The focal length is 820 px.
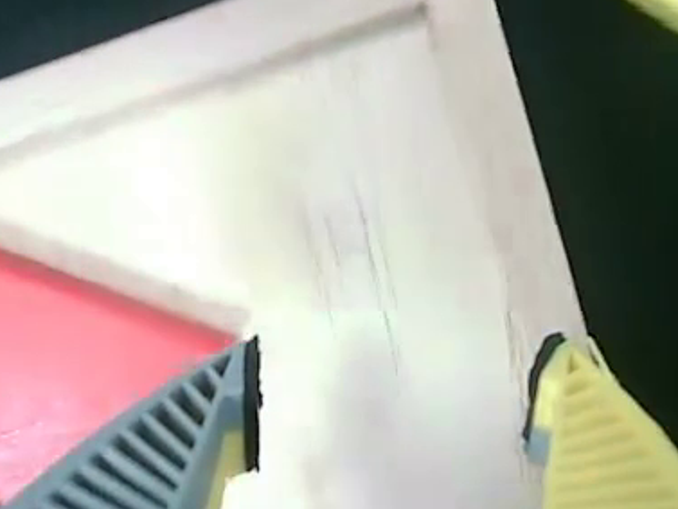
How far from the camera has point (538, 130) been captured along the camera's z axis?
0.143 meters

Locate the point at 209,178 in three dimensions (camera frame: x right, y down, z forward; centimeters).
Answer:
(-2.2, -1.3, 14.0)

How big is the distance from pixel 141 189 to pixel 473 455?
0.078 m

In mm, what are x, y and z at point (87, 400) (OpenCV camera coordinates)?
(-45, 26, 144)

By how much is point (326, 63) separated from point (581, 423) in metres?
0.069

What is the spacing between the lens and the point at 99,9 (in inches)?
5.20

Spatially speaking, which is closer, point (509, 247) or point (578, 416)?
point (578, 416)

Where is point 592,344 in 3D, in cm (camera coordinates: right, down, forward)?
(4.6, 1.6, 15.2)

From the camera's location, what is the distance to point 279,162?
140mm

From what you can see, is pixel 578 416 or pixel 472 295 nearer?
pixel 578 416

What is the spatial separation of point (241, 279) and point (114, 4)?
0.167 feet

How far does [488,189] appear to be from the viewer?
0.144 metres

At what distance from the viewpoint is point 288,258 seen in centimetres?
14.4

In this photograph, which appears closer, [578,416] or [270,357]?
[578,416]

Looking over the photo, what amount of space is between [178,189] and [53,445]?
0.170ft

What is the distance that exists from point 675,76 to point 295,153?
6.6cm

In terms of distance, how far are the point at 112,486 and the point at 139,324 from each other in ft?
0.172

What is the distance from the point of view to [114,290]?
143 mm

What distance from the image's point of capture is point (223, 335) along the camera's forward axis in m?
0.146

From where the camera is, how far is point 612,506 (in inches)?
3.78

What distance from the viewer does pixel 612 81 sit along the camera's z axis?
142 millimetres
